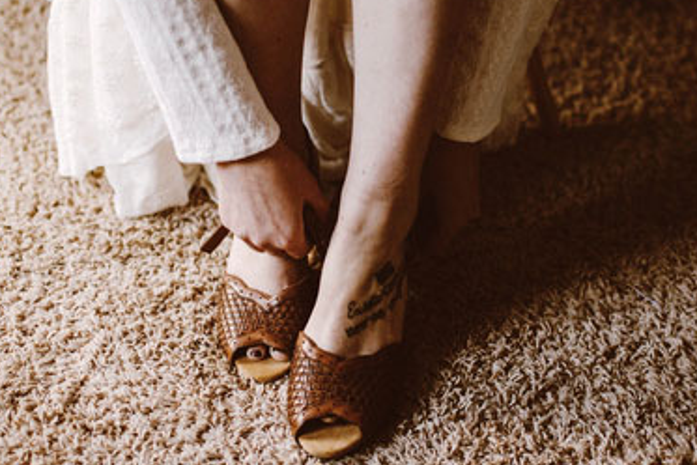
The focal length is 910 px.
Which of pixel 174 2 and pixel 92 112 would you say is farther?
pixel 92 112

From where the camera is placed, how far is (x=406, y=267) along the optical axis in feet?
3.02

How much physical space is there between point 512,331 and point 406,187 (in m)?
0.21

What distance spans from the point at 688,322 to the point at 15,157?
2.44 ft

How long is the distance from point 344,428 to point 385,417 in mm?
40

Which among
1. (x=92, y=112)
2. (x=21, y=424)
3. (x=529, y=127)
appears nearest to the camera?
(x=21, y=424)

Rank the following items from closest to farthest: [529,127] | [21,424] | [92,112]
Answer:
[21,424] → [92,112] → [529,127]

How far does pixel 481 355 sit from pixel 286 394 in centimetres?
19

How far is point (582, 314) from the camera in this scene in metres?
0.89

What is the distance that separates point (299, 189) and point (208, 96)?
0.41ft

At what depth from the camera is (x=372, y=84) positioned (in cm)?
71

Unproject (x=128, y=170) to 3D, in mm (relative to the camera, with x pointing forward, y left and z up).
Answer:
(940, 230, 64)

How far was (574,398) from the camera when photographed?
820 millimetres

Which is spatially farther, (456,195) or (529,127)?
(529,127)

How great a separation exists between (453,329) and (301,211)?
0.20 meters

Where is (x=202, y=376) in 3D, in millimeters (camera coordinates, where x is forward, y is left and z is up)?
(831, 132, -130)

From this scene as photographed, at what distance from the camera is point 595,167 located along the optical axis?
1.05 m

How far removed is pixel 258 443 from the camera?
784mm

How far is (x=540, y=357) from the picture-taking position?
2.81ft

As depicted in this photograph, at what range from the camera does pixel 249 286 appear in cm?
84

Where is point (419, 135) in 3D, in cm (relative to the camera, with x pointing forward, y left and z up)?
(72, -6, 8)

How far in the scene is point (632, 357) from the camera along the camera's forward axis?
2.81 ft

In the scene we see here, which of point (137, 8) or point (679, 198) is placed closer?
point (137, 8)
